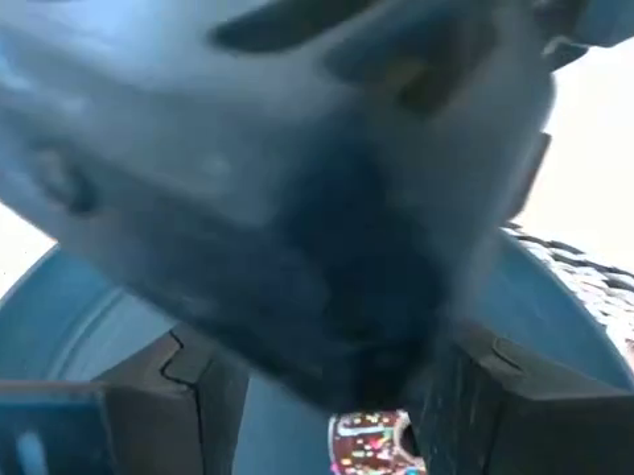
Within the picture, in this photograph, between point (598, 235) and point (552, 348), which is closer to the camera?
point (552, 348)

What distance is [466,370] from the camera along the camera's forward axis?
0.07 metres

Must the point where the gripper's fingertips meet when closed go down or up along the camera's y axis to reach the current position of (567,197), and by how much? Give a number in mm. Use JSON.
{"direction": "up", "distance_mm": 38}

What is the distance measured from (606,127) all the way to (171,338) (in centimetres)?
27.2

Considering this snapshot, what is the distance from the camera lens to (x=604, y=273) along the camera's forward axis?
0.614 ft

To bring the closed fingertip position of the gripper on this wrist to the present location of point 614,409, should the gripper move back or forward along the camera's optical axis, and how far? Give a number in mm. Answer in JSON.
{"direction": "back", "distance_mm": 63}

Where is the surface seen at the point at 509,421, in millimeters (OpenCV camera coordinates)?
(27, 26, 63)

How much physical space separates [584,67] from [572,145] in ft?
0.28

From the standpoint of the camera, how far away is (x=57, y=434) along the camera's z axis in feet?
0.11

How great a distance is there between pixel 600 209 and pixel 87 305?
0.750 ft

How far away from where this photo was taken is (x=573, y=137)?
0.25 metres

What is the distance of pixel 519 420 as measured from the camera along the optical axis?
0.199 ft

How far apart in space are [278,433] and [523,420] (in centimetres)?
8.9

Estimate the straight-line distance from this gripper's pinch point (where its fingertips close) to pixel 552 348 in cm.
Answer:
8.2

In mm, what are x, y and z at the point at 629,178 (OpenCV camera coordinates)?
(157, -30, 228)

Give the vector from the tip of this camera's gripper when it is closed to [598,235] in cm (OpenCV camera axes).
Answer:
(12.6, -1.9, 9.5)

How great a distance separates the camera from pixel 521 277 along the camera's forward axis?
0.500 feet

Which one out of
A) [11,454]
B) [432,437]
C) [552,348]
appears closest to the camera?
[11,454]

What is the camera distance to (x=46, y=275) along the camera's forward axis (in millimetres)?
135

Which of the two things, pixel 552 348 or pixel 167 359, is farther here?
pixel 552 348

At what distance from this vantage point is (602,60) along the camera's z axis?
29.6 centimetres

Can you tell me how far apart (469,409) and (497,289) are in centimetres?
9.1

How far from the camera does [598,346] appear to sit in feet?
0.44

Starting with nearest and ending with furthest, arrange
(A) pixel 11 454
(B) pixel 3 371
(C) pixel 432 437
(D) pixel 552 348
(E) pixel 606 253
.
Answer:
(A) pixel 11 454 < (C) pixel 432 437 < (B) pixel 3 371 < (D) pixel 552 348 < (E) pixel 606 253

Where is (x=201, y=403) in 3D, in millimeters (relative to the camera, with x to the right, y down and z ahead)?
(-18, 26, 66)

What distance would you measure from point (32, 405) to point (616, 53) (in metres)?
0.38
